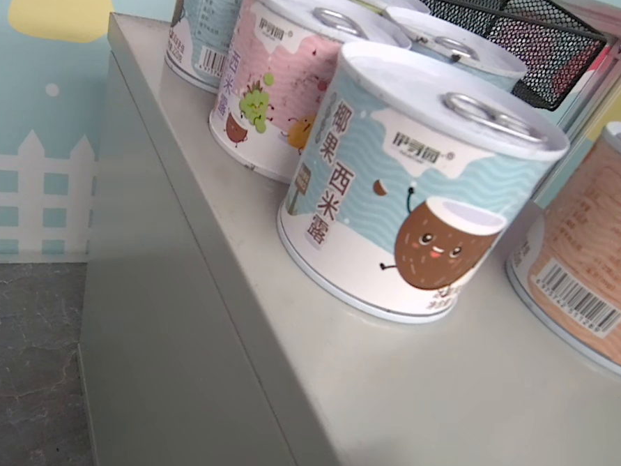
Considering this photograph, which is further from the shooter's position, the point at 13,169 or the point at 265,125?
the point at 13,169

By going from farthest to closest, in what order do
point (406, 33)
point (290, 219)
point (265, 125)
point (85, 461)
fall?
point (85, 461)
point (406, 33)
point (265, 125)
point (290, 219)

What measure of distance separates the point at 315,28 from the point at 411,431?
0.13 metres

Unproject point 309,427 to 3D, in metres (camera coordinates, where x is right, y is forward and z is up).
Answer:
(-0.001, 0.126, -0.049)

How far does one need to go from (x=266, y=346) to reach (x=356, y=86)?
0.08 meters

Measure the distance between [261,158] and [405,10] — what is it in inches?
5.11

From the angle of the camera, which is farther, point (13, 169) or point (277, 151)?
point (13, 169)

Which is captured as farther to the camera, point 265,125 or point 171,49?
point 171,49

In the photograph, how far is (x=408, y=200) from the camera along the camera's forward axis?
14.5 centimetres

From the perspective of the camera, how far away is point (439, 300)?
0.17 m

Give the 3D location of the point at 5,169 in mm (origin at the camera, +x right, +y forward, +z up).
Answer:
(-372, 513, 73)

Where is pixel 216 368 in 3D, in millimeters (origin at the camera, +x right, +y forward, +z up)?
(-37, 175, -49)

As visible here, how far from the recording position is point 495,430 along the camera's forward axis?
0.15m

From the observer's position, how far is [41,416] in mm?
419

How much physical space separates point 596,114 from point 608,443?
0.87m

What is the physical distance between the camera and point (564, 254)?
200 millimetres

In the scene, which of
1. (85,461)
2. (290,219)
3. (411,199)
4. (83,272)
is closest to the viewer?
(411,199)

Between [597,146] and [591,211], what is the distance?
2.5 centimetres

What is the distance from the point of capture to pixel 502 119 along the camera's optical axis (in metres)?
0.17

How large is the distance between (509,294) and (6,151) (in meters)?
0.54

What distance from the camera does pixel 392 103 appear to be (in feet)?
0.45

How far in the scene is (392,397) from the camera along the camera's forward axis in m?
0.14

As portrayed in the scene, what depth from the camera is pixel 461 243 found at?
153 mm
